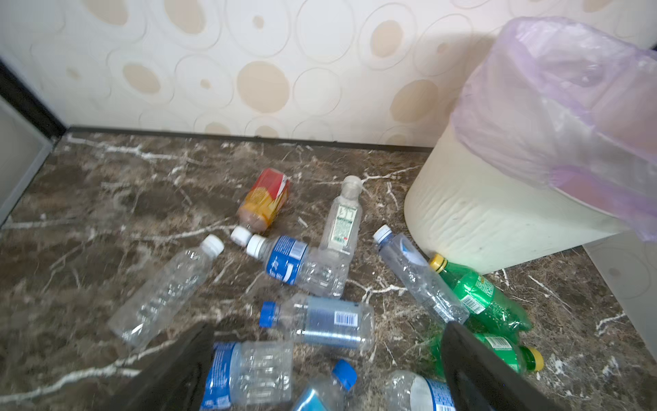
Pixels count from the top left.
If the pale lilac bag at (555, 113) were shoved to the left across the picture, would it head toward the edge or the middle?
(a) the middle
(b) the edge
(a) the middle
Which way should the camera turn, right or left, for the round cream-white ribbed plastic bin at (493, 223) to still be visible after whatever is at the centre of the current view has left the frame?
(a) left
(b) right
(b) right
